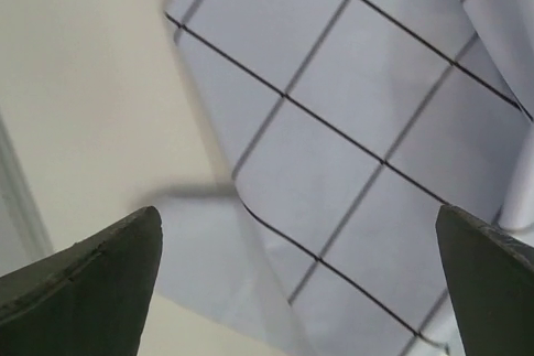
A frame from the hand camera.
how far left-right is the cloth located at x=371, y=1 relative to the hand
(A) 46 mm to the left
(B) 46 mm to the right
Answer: B
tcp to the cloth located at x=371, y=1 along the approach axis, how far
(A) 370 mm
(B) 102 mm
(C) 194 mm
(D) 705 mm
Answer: C
